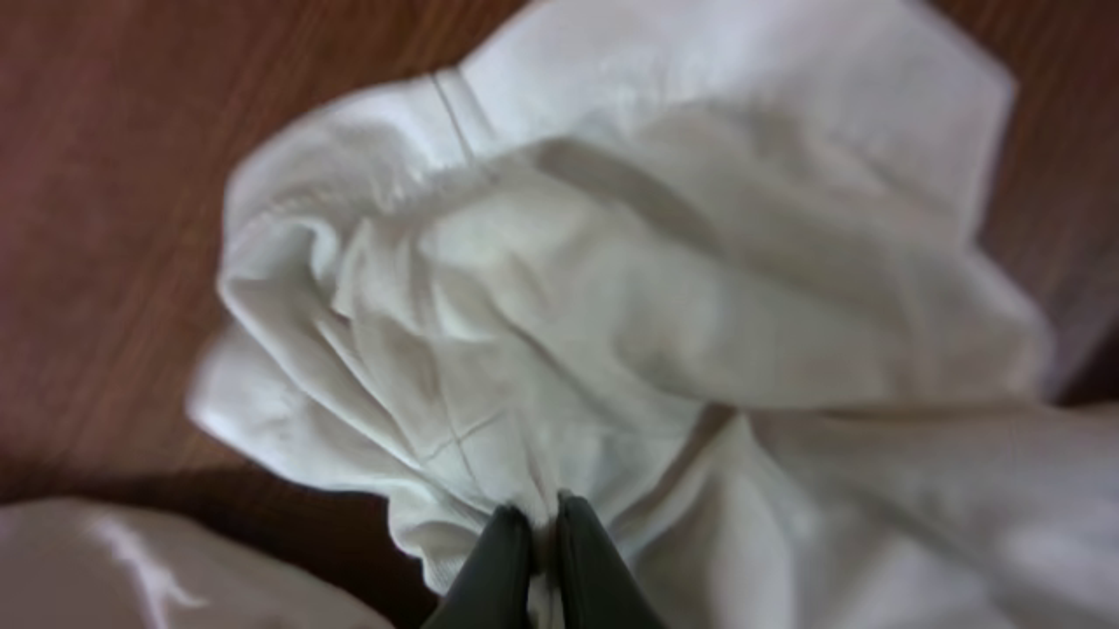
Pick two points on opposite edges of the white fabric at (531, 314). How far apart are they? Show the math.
Real span: about 14.8 cm
Endpoints: (233, 314), (1035, 314)
Apparent span = 1035 - 233 = 802 px
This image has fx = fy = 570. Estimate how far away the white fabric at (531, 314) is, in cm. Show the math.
Distance from the camera = focal length * real span / apparent span = 570 * 14.8 / 802 = 10.5 cm
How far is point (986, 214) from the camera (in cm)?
9.7
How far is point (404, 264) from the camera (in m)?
0.109
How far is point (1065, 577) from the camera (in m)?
0.092
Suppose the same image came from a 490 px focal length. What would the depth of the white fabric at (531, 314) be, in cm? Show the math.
Distance from the camera = focal length * real span / apparent span = 490 * 14.8 / 802 = 9.0 cm
